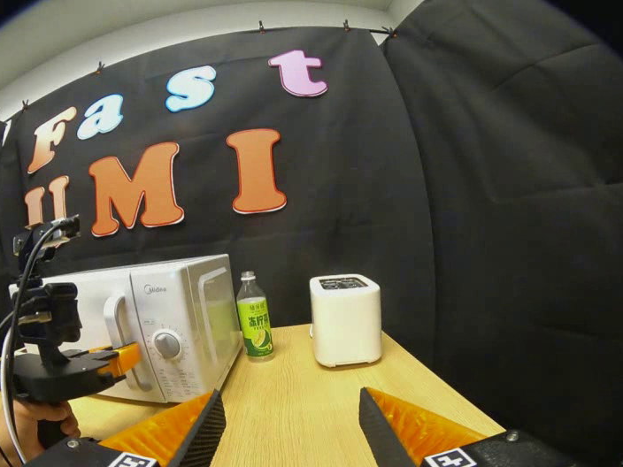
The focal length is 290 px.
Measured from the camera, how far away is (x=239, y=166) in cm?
80.8

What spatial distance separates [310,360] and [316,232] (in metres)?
0.428

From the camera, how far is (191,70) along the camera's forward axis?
2.660 feet

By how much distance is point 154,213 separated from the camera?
2.538 ft

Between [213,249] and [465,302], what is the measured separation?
0.762 meters

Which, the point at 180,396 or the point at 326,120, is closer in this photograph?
the point at 180,396

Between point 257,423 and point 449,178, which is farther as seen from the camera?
point 449,178

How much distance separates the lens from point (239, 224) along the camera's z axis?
2.629 feet

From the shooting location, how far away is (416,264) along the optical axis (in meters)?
0.850

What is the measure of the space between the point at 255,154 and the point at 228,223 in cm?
25.1

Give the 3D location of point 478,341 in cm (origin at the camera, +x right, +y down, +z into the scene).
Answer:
(49.0, 33.0, 65.3)

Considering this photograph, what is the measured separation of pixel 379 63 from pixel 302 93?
371 mm

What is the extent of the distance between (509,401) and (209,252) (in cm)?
101.6

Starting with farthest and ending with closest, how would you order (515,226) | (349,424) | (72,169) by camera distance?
(72,169) → (515,226) → (349,424)

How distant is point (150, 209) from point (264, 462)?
81.4cm

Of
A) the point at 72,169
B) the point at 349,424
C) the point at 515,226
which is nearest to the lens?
the point at 349,424

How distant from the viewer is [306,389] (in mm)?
390

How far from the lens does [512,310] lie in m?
0.567

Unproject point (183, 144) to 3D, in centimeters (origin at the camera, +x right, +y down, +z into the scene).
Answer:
(-39.4, -33.3, 79.2)

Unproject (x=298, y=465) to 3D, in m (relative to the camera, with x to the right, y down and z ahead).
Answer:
(-0.007, 0.278, 0.203)

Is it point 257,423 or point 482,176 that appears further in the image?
point 482,176

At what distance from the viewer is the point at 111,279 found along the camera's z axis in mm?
328

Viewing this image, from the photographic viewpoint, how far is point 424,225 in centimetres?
85.8
